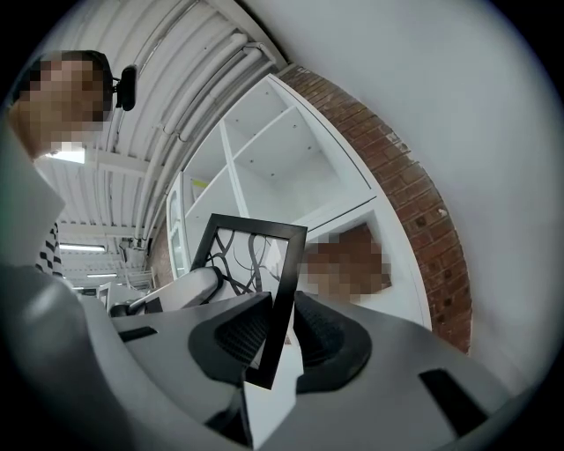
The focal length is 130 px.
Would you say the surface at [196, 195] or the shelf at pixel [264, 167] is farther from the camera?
the surface at [196, 195]
